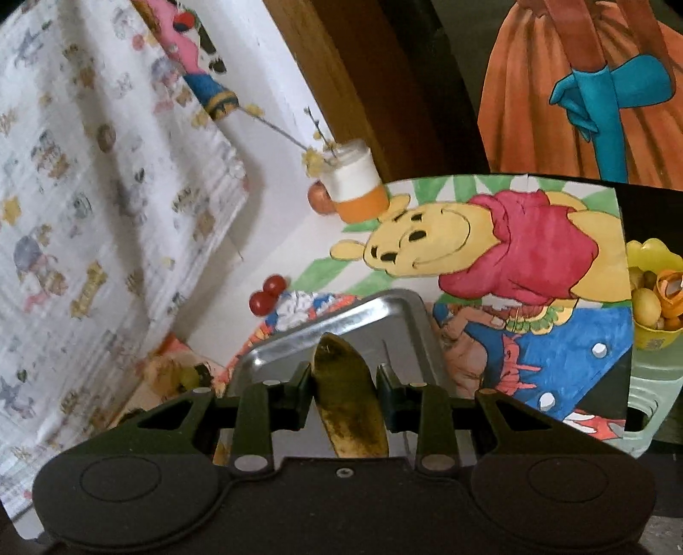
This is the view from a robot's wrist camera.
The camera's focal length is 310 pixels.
further back: the spot at [565, 152] or the spot at [328, 404] - the spot at [565, 152]
the spot at [452, 377] camera depth - 0.222 m
distance camera to the spot at [189, 183] - 0.367 m
further back: the spot at [236, 74] or the spot at [284, 449] - the spot at [236, 74]
the spot at [328, 404] distance from the spot at [565, 152] - 0.620 m
depth at the spot at [480, 368] - 0.215 m
